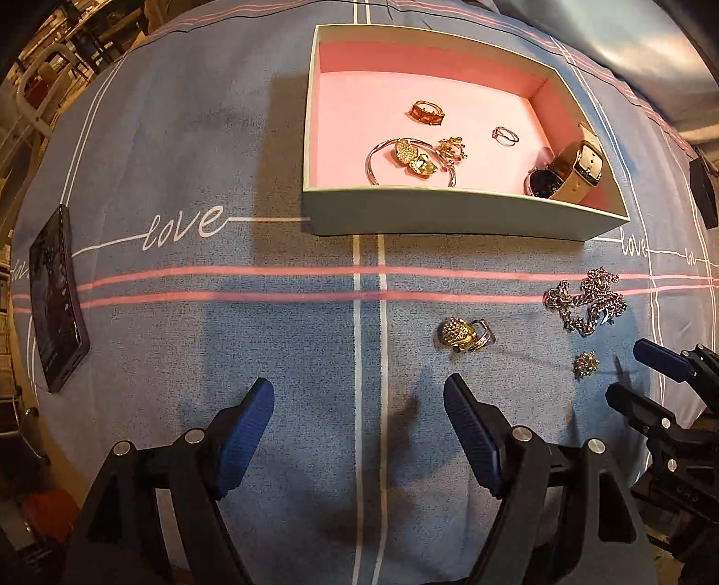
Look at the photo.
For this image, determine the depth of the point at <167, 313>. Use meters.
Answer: about 0.134m
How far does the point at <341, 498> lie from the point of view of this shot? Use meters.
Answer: about 0.121m
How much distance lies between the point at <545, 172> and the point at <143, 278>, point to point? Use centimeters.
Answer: about 28.1cm
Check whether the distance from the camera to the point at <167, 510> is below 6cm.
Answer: no
